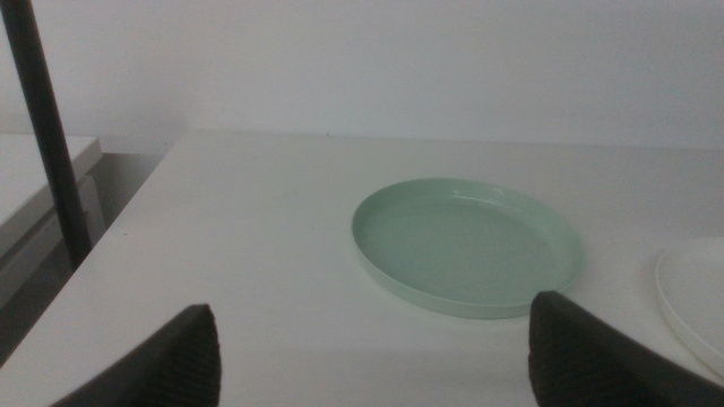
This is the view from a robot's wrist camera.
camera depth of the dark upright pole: 37 centimeters
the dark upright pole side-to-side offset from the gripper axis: left 23 centimeters
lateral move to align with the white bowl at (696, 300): right 24 centimeters
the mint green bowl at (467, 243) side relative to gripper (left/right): right
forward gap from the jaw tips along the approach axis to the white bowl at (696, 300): 23 centimeters
